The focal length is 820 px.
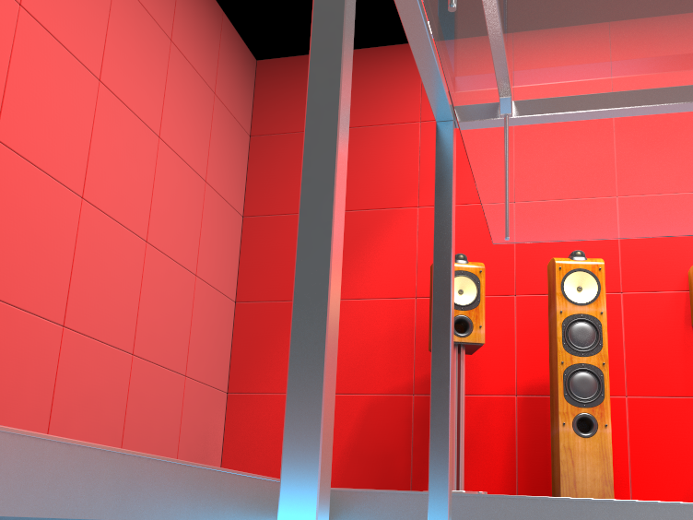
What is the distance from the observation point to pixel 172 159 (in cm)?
382

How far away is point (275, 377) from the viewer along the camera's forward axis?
14.0 ft

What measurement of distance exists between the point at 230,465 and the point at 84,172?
5.89 feet

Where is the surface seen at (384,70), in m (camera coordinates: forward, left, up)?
(4.67, -0.22, 1.07)

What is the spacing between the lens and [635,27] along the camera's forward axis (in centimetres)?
60

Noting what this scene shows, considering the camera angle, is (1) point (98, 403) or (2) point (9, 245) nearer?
(2) point (9, 245)

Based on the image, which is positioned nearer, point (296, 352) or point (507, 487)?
point (296, 352)

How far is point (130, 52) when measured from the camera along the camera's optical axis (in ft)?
11.4

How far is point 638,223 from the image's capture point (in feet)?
3.17

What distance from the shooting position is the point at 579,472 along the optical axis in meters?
3.21

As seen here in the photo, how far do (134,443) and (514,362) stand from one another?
1.82 meters

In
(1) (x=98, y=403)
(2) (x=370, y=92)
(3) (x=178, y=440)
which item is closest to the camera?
(1) (x=98, y=403)

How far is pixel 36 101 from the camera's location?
9.34 ft

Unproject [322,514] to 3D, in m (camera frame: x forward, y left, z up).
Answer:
(0.48, 0.01, -0.15)

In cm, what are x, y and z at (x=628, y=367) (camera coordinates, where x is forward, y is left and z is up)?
(382, -131, -50)

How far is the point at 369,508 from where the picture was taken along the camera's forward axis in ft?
10.3

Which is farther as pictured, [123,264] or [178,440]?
[178,440]

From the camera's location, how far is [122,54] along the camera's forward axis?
11.2 feet

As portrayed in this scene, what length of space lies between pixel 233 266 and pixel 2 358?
6.34 feet

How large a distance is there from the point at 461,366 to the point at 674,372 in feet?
3.42

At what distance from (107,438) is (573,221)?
262 centimetres

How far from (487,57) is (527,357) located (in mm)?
3452

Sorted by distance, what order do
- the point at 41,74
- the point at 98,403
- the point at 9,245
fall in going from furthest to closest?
1. the point at 98,403
2. the point at 41,74
3. the point at 9,245
